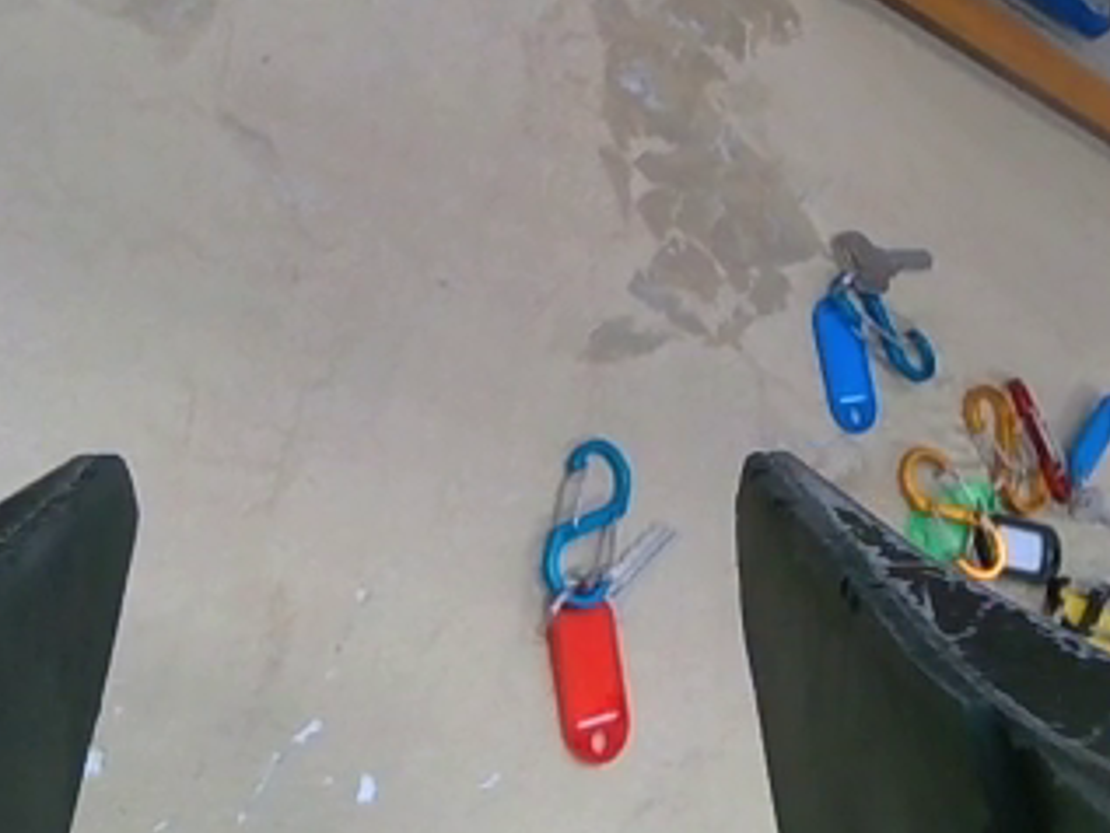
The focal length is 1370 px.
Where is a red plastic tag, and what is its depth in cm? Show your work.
Pixel: (586, 645)
Endpoints: (579, 608), (599, 761)
Size in the image = sqrt((599 - 579)^2 + (761 - 608)^2) = 154 px
Real size: about 4.2 cm
Depth = focal length * real size / size in the image = 1370 * 4.2 / 154 = 37.4 cm
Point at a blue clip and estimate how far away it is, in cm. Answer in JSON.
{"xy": [586, 453], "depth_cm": 40.4}
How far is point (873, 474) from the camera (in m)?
0.472
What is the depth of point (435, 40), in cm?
41.2
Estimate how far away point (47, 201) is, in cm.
33.4
